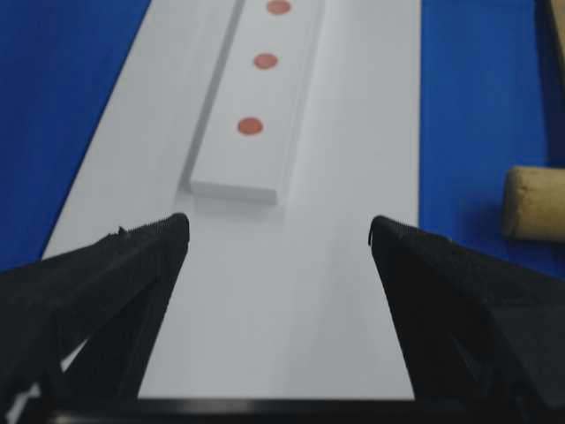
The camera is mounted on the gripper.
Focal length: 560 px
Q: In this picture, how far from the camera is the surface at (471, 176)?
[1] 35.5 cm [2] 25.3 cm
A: 1
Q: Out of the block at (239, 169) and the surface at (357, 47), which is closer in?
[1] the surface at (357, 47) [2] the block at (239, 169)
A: 2
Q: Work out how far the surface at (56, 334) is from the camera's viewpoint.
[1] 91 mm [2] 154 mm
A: 1
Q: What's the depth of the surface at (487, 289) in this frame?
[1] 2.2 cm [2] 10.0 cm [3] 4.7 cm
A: 2
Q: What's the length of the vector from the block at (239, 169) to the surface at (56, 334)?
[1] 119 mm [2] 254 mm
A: 2
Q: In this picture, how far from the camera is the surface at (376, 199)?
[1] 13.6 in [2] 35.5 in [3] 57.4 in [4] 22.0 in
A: 1
